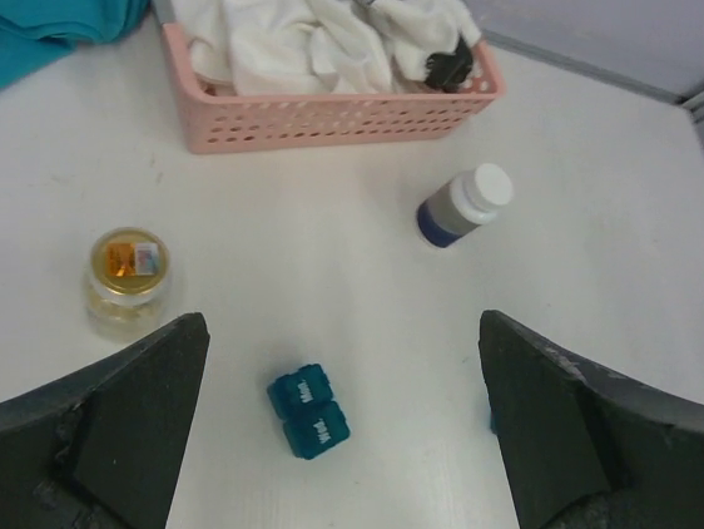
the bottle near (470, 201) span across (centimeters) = 4
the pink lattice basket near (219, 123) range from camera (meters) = 0.36
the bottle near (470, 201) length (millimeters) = 89
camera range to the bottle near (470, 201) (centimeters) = 40
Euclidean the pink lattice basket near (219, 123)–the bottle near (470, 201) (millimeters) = 205
